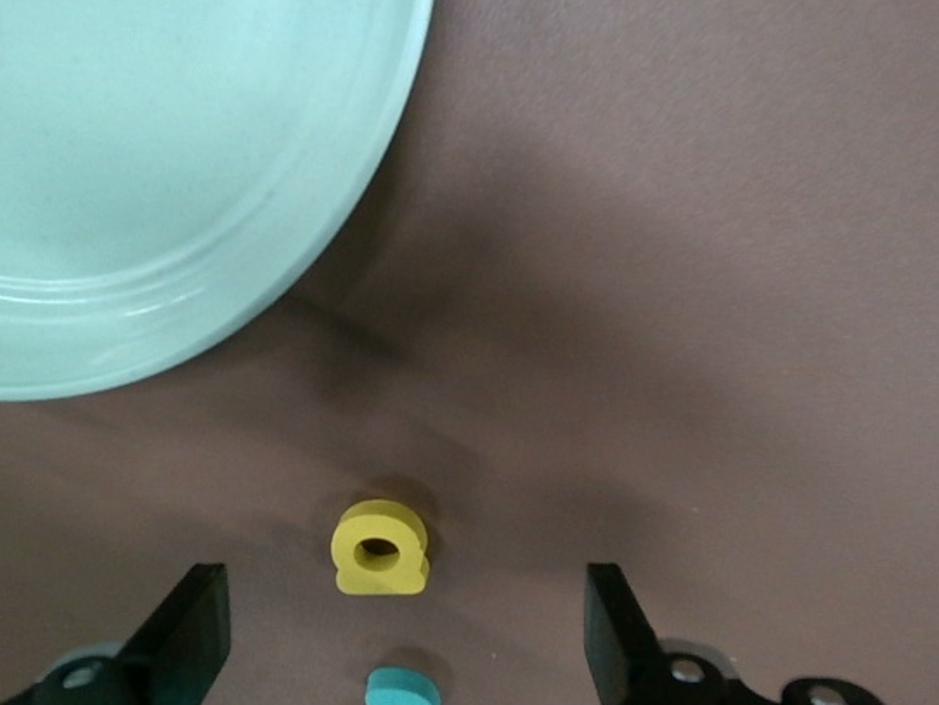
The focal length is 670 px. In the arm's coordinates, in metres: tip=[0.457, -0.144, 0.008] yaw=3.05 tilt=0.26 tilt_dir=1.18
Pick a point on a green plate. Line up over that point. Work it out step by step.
Green plate: pixel (149, 97)
Where the gripper would land: (412, 554)
Error right in the picture ≈ -0.054 m
Error up in the picture ≈ 0.115 m
Picture right, in the arm's axes = (cos(yaw), sin(yaw)) = (cos(3.05), sin(3.05)) = (-0.996, 0.091)
Picture up, in the arm's axes = (-sin(yaw), cos(yaw)) = (-0.091, -0.996)
Move = error right * picture right + error up * picture up = -0.054 * (-0.996, 0.091) + 0.115 * (-0.091, -0.996) = (0.043, -0.119) m
New position = tip + move = (0.457, -0.144) + (0.043, -0.119) = (0.500, -0.263) m
Distance to move = sqrt(0.043^2 + (-0.119)^2) = 0.127 m
Lined up already (within 0.02 m)? 0.127 >= 0.02, so no
